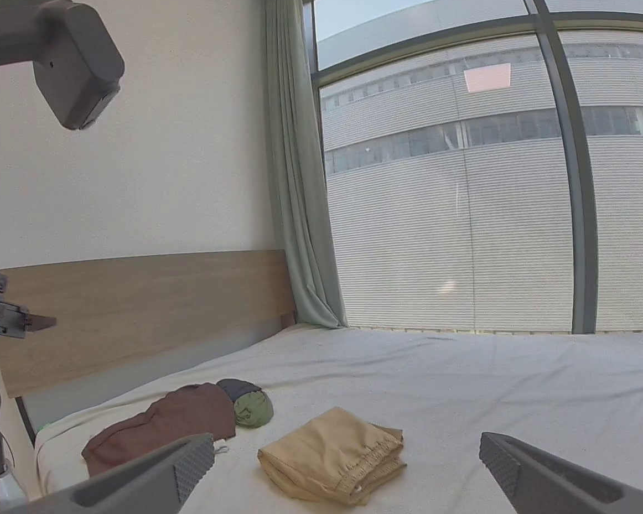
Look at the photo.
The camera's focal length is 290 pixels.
Q: More than 0.87 metres between the camera and the spot at pixel 413,310? Format: JSON
A: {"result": true}
Q: what is distance of the spot at pixel 499,122 to the camera
Measure in m. Format: JSON
A: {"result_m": 1.28}
Q: From this vantage point, how far off is the spot at pixel 284,214? Measure in m. Format: JSON
A: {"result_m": 1.68}
Q: What distance separates the spot at pixel 449,114 from the camera? Measure in m. Format: JSON
A: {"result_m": 1.42}
